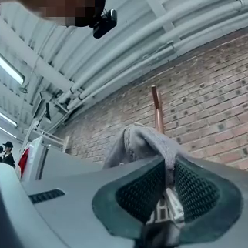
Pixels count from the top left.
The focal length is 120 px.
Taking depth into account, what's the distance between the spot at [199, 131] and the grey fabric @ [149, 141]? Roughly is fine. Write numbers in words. Sixty-two centimetres.
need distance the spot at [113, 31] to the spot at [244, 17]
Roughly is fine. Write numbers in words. One hundred fifty-six centimetres.
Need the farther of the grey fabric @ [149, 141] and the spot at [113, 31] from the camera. The spot at [113, 31].
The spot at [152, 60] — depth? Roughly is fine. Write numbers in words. One hundred thirteen centimetres.
